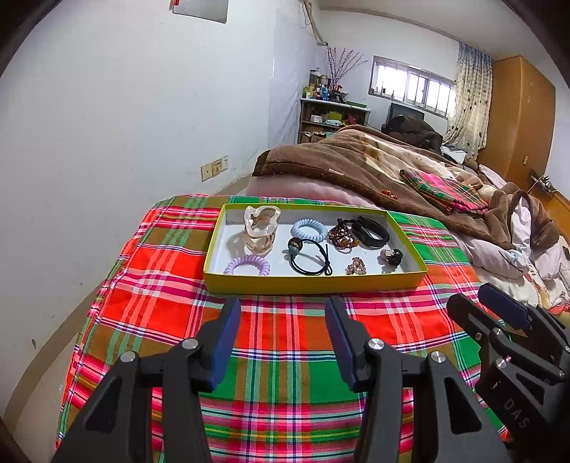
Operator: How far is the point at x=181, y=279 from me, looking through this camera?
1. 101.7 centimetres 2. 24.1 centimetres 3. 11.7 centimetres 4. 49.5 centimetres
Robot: 2.
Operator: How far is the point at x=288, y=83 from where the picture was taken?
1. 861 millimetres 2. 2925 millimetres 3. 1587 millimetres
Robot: 3.
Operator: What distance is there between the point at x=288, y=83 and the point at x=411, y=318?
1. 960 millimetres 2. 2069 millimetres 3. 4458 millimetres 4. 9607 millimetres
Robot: 2.
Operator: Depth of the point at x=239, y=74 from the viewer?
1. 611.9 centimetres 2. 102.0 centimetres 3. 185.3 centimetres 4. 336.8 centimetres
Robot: 2.
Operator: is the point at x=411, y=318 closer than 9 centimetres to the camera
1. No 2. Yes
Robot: 1.
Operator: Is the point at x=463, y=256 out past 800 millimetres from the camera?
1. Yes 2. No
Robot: 2.
